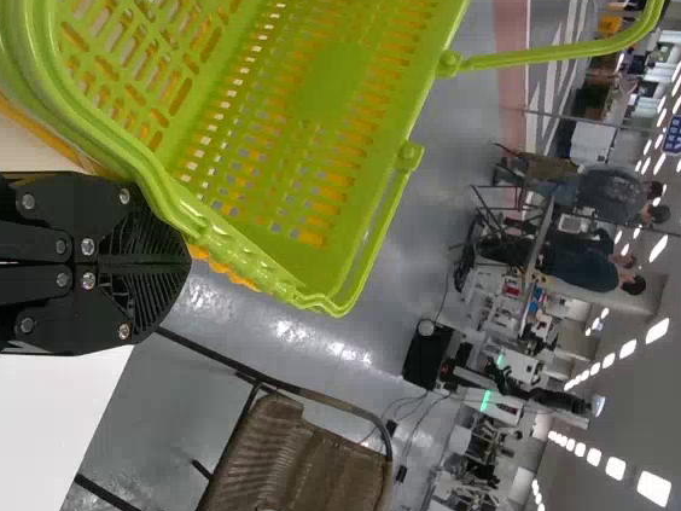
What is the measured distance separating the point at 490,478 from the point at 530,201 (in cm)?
489.0

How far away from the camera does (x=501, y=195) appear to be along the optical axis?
18.365 feet

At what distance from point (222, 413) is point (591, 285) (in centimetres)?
426.2

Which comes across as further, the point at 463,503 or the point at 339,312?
the point at 463,503

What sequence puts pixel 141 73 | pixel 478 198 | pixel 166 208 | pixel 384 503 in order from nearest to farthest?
1. pixel 166 208
2. pixel 141 73
3. pixel 384 503
4. pixel 478 198

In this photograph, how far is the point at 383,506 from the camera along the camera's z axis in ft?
5.224

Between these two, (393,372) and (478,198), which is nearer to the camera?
(393,372)

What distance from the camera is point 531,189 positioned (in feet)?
16.585

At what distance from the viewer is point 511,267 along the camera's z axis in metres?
5.395

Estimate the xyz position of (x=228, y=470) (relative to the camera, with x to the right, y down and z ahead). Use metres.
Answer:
(-0.307, 0.593, 1.290)

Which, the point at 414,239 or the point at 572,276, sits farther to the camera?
the point at 572,276

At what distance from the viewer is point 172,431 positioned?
1.689 meters

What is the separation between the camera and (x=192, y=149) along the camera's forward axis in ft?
1.295

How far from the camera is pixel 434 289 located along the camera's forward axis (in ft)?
14.625

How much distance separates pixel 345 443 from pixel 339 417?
161.9 cm

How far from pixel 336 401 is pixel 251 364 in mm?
742

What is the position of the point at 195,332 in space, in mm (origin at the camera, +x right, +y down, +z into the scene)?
(-510, 271, 1653)

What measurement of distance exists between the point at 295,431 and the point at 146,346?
565 millimetres

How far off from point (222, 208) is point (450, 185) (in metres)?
3.818

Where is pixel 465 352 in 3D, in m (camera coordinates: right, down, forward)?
(1.354, 1.052, 5.184)

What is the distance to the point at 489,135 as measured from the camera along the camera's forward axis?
4753 millimetres

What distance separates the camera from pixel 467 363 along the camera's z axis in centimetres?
510.4

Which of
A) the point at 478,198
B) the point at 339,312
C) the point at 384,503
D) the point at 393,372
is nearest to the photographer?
the point at 339,312
